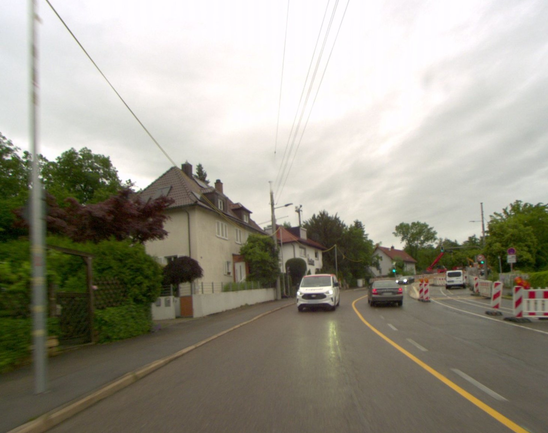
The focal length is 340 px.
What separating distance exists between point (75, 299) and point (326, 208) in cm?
4940

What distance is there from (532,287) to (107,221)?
2603 centimetres

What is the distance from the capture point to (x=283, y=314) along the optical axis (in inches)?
668

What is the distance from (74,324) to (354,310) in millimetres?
12341

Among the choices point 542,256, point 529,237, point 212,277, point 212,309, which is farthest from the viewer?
point 542,256

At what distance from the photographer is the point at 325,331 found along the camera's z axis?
10514 millimetres

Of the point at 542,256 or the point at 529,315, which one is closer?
the point at 529,315

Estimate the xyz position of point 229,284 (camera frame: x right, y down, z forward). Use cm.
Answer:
(-285, 433, 2153)

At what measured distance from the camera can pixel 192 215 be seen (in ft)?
78.0

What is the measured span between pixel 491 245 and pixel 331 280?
111 feet

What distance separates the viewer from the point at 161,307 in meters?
16.2

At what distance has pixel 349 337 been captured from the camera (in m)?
9.08

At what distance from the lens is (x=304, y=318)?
14.4 meters

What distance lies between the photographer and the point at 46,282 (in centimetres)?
758

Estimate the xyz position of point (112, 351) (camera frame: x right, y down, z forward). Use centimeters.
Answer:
(-413, 343, 843)

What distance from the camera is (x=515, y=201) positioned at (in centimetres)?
5820

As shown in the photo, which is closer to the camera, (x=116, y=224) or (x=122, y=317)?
(x=122, y=317)

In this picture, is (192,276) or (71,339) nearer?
(71,339)

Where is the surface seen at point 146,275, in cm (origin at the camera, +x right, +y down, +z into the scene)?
(-407, 192, 1095)

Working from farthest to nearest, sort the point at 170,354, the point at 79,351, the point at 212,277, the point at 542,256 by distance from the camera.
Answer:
the point at 542,256, the point at 212,277, the point at 79,351, the point at 170,354

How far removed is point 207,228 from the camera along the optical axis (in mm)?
24701

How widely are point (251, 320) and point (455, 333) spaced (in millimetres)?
8110

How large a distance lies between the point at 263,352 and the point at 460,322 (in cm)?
756
